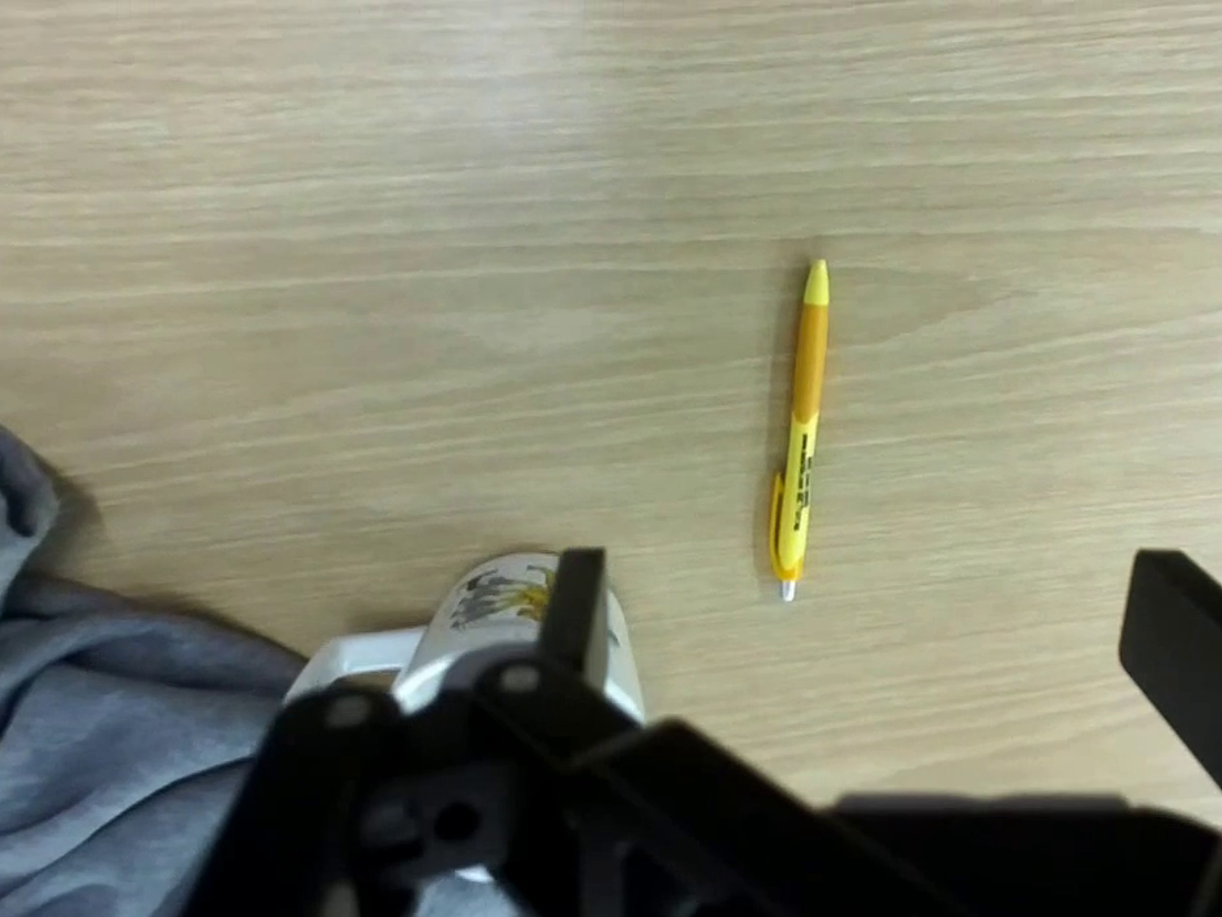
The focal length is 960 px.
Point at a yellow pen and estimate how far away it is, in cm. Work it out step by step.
Position in the image: (805, 425)
Edges: (781, 590), (815, 260)
Size in the image = sqrt((815 - 781)**2 + (590 - 260)**2) = 332 px
Physical size ~ 13.2 cm
Distance = focal length * physical size / size in the image = 960 * 13.2 / 332 = 38.2 cm
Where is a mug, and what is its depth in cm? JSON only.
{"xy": [505, 592], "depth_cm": 33.9}
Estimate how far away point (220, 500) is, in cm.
36.7
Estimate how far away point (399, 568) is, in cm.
38.3
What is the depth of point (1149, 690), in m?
0.152
